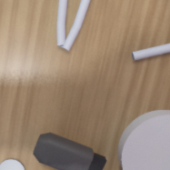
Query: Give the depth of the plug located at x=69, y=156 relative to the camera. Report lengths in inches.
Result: 6.9 inches
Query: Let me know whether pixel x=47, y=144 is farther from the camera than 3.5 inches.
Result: Yep
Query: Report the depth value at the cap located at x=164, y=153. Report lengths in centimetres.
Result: 18.4 centimetres
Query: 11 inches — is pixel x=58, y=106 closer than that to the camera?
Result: Yep
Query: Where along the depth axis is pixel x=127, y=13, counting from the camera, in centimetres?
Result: 17.6 centimetres
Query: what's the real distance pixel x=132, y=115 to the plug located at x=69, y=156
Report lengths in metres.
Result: 0.051 metres
